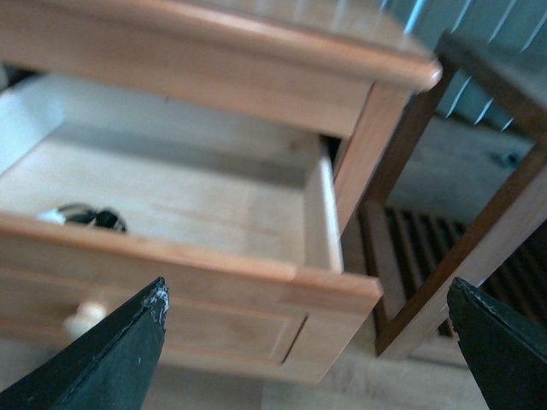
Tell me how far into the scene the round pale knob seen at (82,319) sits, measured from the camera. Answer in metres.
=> 0.223
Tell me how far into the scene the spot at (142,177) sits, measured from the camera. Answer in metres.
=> 0.403
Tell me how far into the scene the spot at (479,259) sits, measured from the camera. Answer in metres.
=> 0.438
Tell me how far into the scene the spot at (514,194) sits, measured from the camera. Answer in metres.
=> 0.384
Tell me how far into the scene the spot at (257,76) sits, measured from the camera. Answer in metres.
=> 0.313
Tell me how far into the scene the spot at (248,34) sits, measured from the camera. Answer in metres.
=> 0.280
